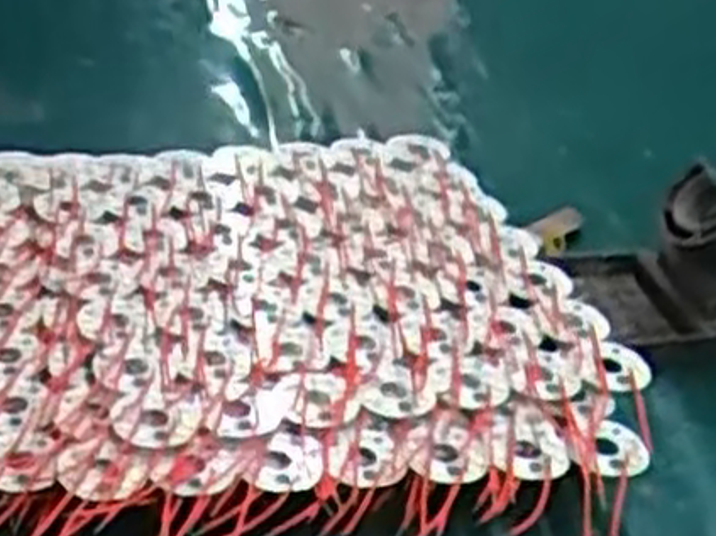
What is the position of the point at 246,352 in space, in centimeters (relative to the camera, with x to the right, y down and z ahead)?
(-4.3, 3.2, 48.3)

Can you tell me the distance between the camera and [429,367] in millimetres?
488

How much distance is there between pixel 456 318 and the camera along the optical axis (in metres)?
0.521

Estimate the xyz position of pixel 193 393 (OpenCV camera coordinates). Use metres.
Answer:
(-0.060, 0.045, 0.455)

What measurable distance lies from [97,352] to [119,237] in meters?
0.080

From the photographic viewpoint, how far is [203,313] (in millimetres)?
498

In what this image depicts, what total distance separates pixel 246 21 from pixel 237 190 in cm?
25.6

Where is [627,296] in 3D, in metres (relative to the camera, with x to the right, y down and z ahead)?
(0.117, 0.014, 0.590)

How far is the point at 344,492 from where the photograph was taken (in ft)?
1.428

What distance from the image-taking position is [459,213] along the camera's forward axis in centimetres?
58.9

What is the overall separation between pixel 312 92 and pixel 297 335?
0.280 metres

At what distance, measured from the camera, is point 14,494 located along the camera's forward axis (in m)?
0.421

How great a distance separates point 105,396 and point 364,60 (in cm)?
37.3

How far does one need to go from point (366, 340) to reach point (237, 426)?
7.5cm

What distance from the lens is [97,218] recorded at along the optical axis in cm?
54.8

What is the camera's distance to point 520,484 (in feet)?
1.486

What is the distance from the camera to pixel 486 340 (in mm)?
508
